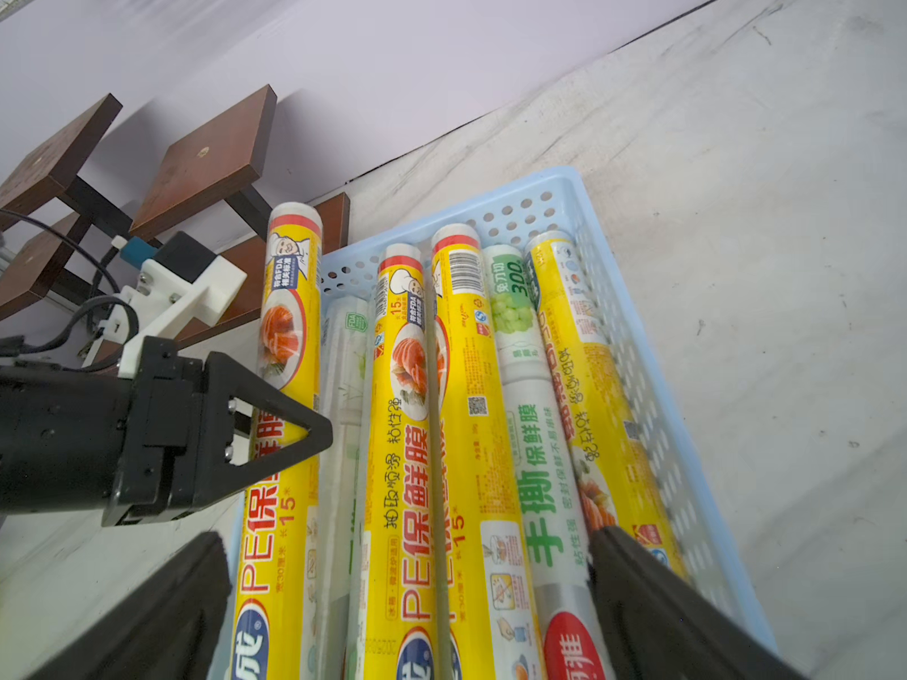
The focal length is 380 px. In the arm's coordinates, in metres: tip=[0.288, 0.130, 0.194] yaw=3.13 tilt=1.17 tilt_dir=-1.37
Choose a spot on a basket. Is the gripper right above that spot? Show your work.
Basket: pixel (538, 204)
Going straight down, the gripper lands at: (508, 593)
Gap right in the image ≈ 0.060 m
Gap up in the image ≈ 0.238 m
Image right, in the arm's axes = (cos(yaw), sin(yaw)) = (cos(3.13), sin(3.13)) = (-1.000, 0.012)
Image up, in the arm's axes = (-sin(yaw), cos(yaw)) = (-0.012, -1.000)
Move = gap right · image right + gap up · image up = 0.060 · (-1.000, 0.012) + 0.238 · (-0.012, -1.000) = (-0.063, -0.237) m
Target = tip + move = (0.288, 0.130) + (-0.063, -0.237) = (0.225, -0.107) m
Length of the move = √((-0.063)² + (-0.237)²) = 0.245 m
Lined up (within 0.02 m)? 0.245 ≥ 0.02, so no
